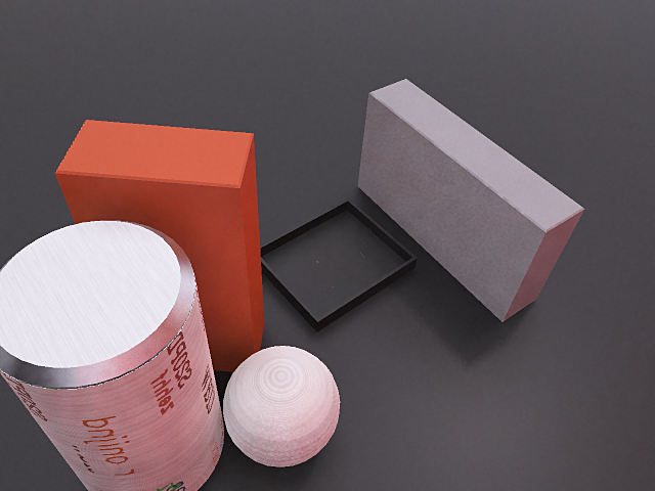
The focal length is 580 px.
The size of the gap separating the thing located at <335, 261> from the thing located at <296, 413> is 3 cm.
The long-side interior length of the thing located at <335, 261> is 7 cm.
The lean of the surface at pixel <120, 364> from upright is 45°.
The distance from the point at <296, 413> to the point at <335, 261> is 13 cm.
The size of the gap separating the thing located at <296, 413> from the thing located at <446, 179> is 11 cm.
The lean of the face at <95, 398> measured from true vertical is 0°.
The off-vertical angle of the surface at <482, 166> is 90°.
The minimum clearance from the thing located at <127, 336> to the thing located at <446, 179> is 16 cm.
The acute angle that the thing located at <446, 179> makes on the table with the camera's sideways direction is 54°.
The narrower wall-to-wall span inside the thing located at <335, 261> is 6 cm.
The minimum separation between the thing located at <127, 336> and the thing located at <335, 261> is 7 cm.
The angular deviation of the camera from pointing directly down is 42°.
